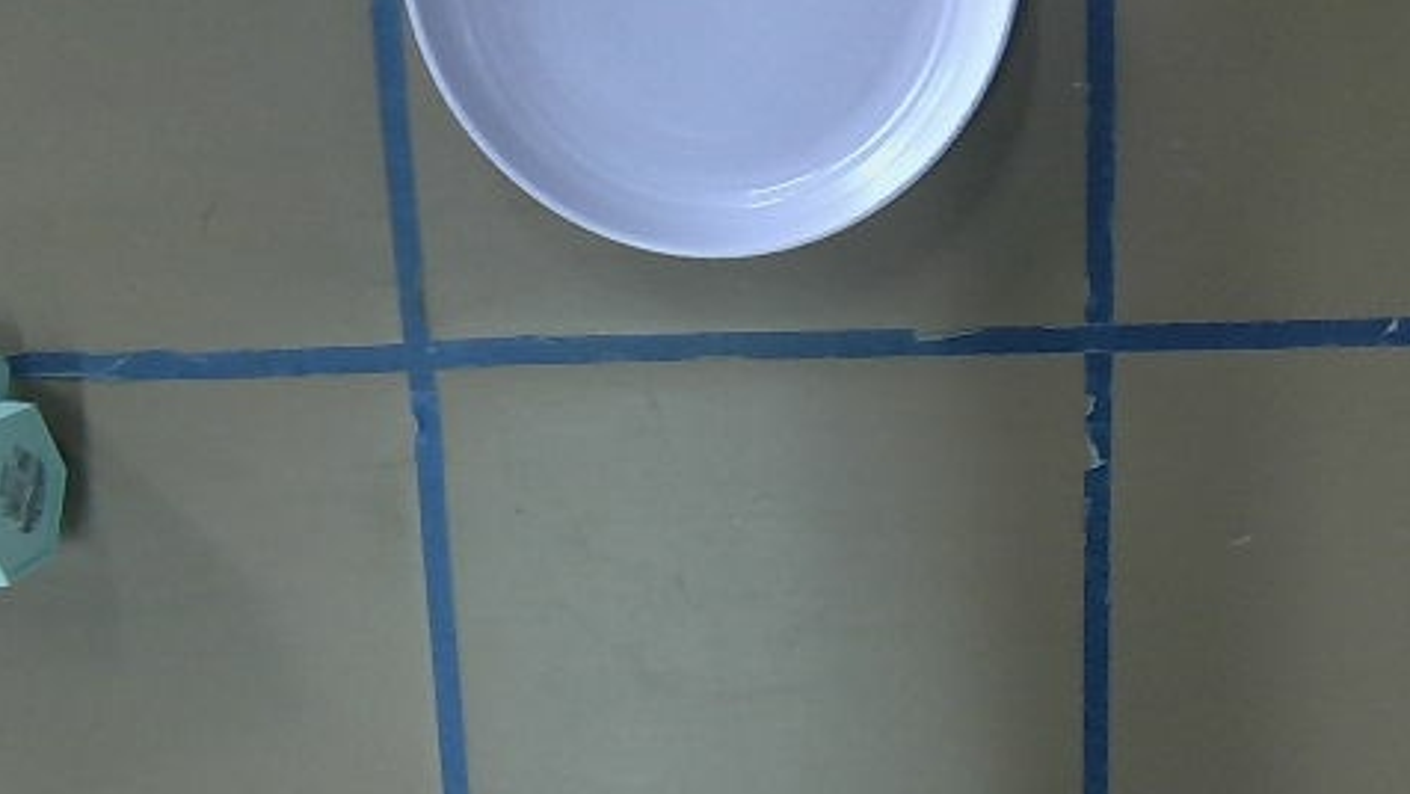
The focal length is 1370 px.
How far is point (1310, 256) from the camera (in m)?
0.478
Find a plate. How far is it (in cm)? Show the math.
Location: (712, 19)
Edges: (416, 28), (1008, 28)
Size in pixels = 1008 − 416 = 592 px
Physical size ≈ 19.2 cm
Depth = focal length × physical size / size in pixels = 1370 × 19.2 / 592 = 44.4 cm
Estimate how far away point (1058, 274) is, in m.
0.482
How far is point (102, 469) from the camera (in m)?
0.504
